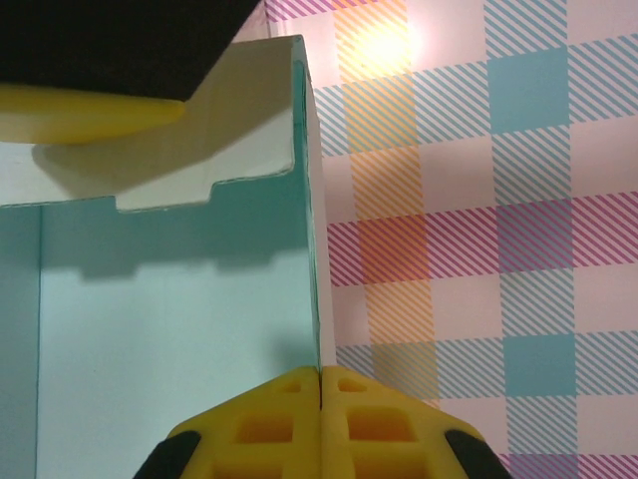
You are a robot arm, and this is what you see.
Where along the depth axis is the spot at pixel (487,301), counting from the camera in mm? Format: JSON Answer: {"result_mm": 513}
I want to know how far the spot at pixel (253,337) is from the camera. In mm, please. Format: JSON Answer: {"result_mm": 138}
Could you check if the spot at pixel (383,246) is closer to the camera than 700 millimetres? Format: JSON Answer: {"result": true}
